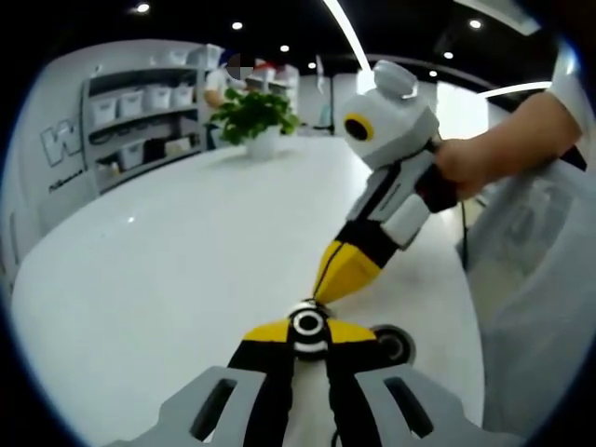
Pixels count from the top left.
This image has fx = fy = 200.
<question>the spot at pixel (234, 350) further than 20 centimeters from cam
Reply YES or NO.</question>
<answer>NO.</answer>
